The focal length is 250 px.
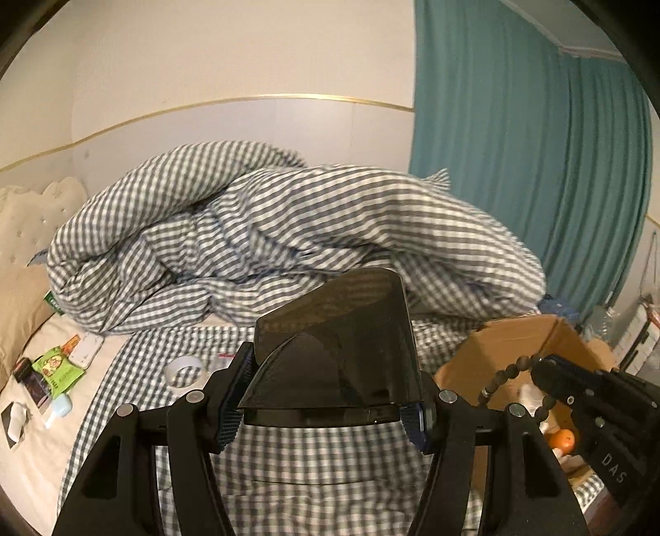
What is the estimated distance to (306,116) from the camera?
1062mm

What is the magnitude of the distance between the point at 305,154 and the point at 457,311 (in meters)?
1.068

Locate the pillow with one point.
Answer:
(21,305)

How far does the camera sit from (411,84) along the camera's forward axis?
982 mm

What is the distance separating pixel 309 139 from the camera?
1129 millimetres

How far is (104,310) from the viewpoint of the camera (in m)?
0.410

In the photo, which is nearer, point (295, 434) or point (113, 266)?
point (295, 434)

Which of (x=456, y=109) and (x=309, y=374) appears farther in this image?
(x=456, y=109)

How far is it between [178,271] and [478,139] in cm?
175.2

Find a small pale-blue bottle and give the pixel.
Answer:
[58, 410]

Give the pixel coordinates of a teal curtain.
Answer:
(532, 136)

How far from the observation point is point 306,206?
43.4cm

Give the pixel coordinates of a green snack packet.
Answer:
(58,369)

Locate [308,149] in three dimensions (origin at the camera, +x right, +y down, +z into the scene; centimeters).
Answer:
(-6.2, -67.0, 115.8)

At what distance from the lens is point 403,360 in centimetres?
6.2

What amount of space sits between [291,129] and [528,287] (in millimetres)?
1185

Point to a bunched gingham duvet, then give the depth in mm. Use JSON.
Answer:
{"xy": [289, 239], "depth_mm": 465}

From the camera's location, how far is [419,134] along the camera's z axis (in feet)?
3.876

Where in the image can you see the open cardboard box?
(487, 351)

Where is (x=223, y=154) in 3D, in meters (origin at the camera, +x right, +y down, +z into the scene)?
(-0.209, -0.275, 0.469)

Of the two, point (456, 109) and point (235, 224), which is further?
point (456, 109)

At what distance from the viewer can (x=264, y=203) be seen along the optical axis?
431mm

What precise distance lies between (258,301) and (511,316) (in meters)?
0.511
